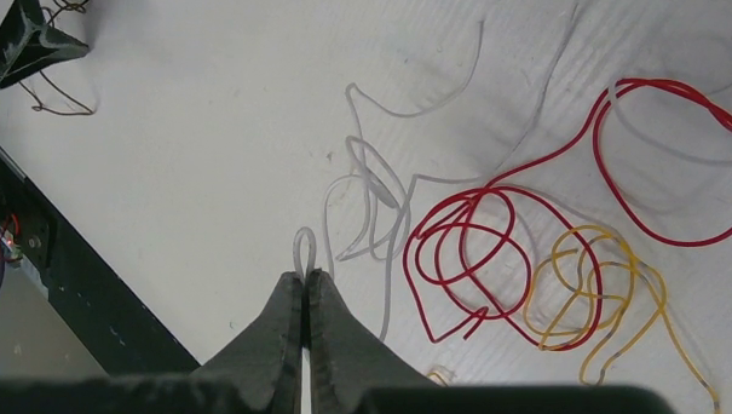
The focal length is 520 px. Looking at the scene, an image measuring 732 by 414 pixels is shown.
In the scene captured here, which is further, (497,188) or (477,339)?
(477,339)

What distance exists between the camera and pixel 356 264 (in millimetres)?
309

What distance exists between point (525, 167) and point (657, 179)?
0.168ft

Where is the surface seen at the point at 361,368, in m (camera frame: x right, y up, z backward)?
(-0.001, -0.024, -0.078)

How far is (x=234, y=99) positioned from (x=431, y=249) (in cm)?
15.6

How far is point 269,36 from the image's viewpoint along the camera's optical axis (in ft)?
0.98

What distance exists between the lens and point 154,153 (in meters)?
0.38

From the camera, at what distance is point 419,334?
30.0 cm

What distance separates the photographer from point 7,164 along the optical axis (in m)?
0.52

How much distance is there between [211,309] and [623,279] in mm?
284

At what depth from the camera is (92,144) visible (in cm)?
41.9

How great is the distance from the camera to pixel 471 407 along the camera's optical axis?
0.03 m

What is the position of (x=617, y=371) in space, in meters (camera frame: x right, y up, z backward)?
(0.114, -0.075, -0.250)

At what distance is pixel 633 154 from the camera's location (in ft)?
0.73

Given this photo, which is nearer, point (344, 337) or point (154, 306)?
point (344, 337)

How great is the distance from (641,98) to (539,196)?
0.06 metres

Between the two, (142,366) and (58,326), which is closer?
(142,366)

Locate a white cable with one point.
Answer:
(304, 247)
